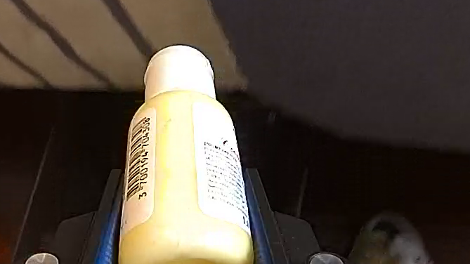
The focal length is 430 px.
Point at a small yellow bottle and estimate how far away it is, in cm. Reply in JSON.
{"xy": [185, 246], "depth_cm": 8.3}
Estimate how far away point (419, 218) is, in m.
0.436
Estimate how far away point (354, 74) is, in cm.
19.2
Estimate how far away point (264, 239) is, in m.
0.087
